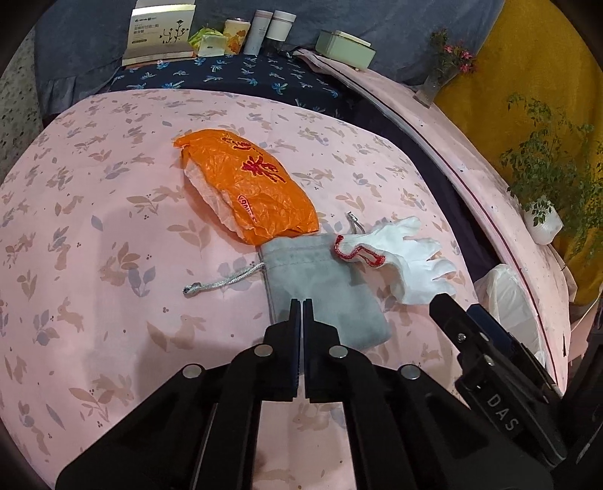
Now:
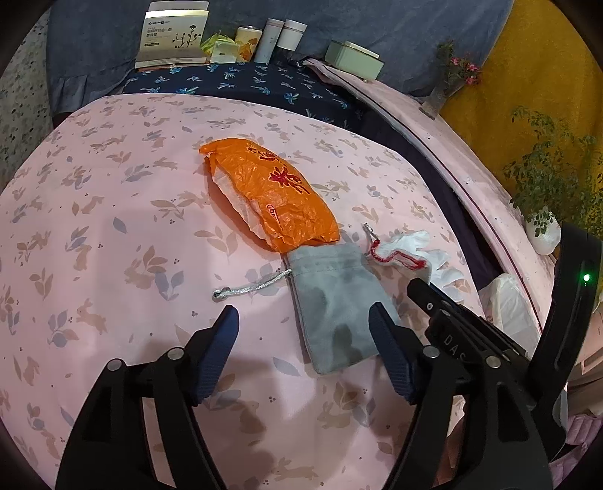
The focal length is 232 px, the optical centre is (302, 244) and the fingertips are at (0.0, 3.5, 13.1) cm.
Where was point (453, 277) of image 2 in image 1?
[443, 269]
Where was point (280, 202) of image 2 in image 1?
[252, 193]
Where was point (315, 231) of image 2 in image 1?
[290, 222]
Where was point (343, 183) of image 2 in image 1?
[327, 171]
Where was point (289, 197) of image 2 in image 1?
[262, 187]
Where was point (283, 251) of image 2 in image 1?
[256, 243]
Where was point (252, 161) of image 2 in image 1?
[224, 151]
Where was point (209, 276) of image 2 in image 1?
[180, 272]
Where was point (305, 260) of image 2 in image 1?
[279, 252]
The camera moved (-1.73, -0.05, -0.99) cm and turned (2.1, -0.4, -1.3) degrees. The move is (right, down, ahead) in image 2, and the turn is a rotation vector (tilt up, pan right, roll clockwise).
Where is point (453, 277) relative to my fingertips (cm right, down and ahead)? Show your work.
In image 1: (443, 269)
Lens distortion: too large to triangulate
Depth: about 22.1 cm
Right of the camera: about 17.1 cm
Down from the camera: about 3.7 cm
Offset = (right, down, depth) - fingertips = (17.1, 3.7, 22.1) - (0.0, 3.5, 13.1) = (17.1, 0.2, 9.0) cm
Is that point where the fingertips would close? no
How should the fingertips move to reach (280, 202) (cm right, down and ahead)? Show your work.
In image 1: (252, 193)
Lens distortion: small
Corrected for the turn = (252, 193) rotated by (-2.1, 0.4, 1.3) degrees = (255, 201)
Parallax in x = 255 - 280 = -25 px
Pixels from centre = 255 - 302 = -47 px
Depth = (focal length * move right - pixels from centre * move ahead) / parallax = (232 * (-1.73) - (-47) * (-0.99)) / (-25) = (-401.36 - 46.53) / (-25) = -447.89 / (-25) = 17.9 cm
Right of the camera = (x - centre x) * depth / focal length = (280 - 302) * 17.9 / 232 = -1.7 cm
Down from the camera = (y - centre y) * depth / focal length = (202 - 244) * 17.9 / 232 = -3.2 cm
Offset = (right, down, depth) - fingertips = (-1.7, -3.2, 17.9) - (0.0, 3.5, 13.1) = (-1.7, -6.7, 4.8) cm
Is that point where the fingertips would close? no
